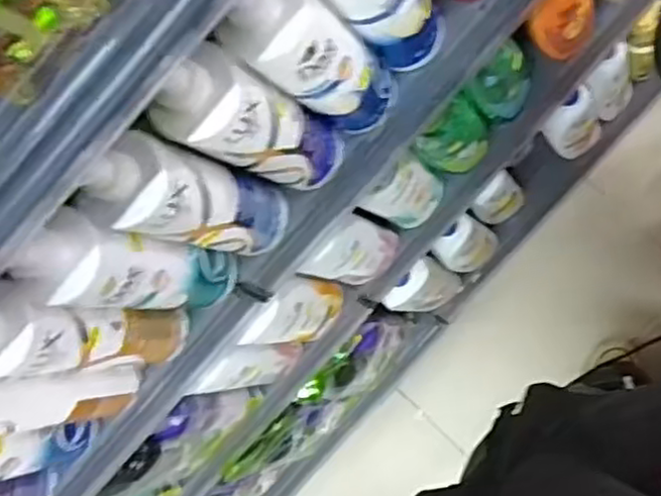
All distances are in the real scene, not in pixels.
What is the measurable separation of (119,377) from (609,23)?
0.769 meters

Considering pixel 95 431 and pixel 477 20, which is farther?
pixel 95 431

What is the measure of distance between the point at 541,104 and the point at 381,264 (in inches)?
13.57

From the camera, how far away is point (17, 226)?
0.456 meters

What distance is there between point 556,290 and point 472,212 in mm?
330

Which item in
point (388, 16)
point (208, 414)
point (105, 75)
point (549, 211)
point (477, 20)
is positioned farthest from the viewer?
point (549, 211)

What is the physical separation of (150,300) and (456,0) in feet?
1.286

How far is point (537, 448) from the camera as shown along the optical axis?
0.442 metres

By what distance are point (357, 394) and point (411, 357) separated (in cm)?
12.9

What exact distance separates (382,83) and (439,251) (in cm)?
48.9

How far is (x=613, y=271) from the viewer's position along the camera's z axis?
1.302m

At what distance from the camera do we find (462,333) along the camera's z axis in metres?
1.373

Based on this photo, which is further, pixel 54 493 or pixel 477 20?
pixel 54 493

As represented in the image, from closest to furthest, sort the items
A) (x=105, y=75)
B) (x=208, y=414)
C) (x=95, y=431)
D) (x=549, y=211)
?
(x=105, y=75), (x=95, y=431), (x=208, y=414), (x=549, y=211)

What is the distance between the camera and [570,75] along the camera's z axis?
39.52 inches

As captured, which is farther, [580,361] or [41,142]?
[580,361]

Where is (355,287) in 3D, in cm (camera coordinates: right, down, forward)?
(4.4, 6.0, 105.0)

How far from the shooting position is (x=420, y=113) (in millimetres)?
772

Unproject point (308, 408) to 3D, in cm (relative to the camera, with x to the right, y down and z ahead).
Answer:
(-2.8, 27.0, 119.0)

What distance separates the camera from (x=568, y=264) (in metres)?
1.317

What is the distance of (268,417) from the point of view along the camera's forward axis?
1124mm

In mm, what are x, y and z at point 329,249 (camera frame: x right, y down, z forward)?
(6, 3, 879)

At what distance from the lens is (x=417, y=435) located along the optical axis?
1.440 meters
